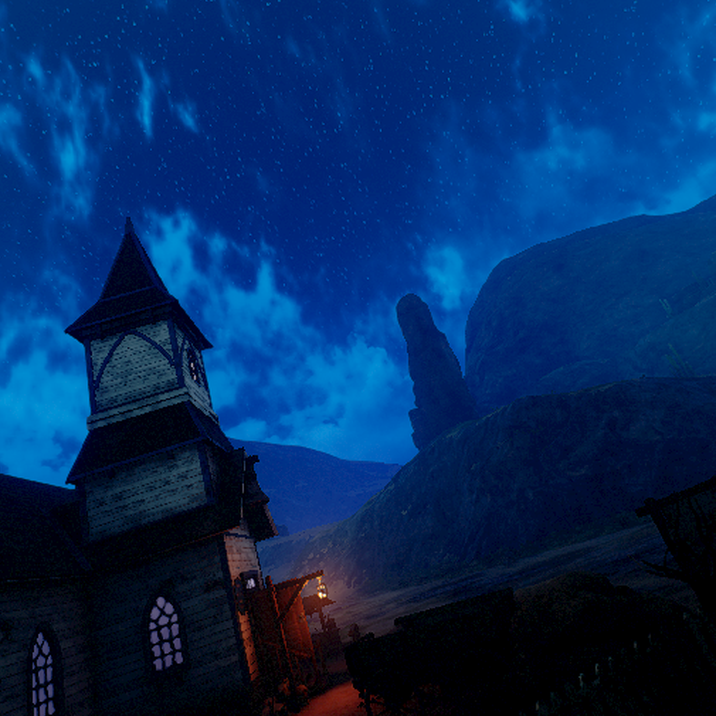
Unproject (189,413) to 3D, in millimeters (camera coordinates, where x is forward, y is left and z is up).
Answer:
(15102, 5677, -1887)

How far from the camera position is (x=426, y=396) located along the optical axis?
75.0 meters

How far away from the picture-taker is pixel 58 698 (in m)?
10.5

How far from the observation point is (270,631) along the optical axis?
44.0ft

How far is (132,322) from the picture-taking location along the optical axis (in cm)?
1678

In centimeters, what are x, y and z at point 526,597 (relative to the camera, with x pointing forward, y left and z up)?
(694, -260, -372)

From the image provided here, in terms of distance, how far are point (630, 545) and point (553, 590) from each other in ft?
53.5

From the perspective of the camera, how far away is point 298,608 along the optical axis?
1363 centimetres

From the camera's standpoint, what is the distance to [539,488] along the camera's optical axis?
117 ft

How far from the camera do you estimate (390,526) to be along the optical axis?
52.8m

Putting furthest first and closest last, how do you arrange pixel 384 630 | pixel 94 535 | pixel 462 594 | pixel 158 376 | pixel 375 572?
pixel 375 572 > pixel 462 594 > pixel 384 630 > pixel 158 376 > pixel 94 535

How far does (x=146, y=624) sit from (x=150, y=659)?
0.89 metres

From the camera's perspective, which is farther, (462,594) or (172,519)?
(462,594)

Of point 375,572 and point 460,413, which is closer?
point 375,572

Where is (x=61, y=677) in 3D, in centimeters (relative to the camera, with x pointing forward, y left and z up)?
(1076, 723, -779)

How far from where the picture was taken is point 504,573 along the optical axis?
79.8 feet

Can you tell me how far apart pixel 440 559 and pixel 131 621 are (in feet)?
111

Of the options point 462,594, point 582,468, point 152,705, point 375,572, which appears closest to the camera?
point 152,705

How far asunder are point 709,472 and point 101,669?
33.6 m

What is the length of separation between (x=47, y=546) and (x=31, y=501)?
4.83 metres

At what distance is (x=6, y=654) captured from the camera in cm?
951

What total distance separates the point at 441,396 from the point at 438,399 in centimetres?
65

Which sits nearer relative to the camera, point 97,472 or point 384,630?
point 97,472
